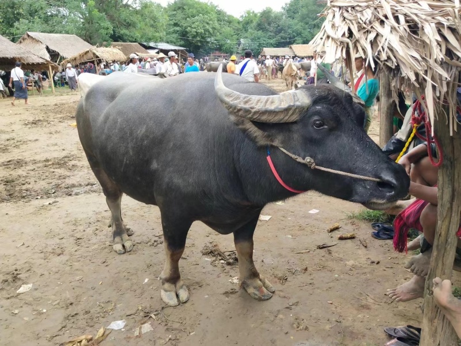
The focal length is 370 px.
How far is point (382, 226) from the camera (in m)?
3.75
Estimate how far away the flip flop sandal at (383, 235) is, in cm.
360.0
